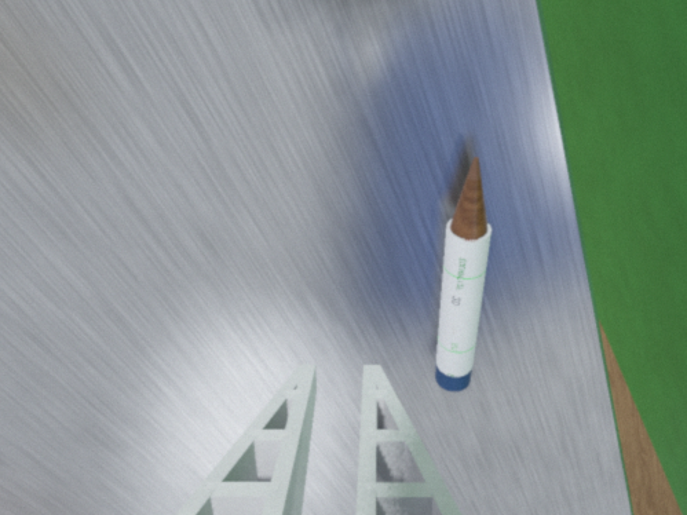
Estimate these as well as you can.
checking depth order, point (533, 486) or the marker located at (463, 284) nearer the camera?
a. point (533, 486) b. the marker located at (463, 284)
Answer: b. the marker located at (463, 284)
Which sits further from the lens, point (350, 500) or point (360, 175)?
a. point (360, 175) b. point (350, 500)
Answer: b. point (350, 500)
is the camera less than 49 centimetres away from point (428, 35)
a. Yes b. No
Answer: a. Yes
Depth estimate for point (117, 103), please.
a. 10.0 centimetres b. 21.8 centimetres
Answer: b. 21.8 centimetres
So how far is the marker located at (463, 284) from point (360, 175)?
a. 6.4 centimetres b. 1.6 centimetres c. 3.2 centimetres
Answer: a. 6.4 centimetres
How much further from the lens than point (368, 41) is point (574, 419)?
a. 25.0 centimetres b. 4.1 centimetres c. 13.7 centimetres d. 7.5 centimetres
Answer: c. 13.7 centimetres
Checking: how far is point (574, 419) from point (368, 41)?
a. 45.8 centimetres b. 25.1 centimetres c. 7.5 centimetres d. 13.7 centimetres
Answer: b. 25.1 centimetres
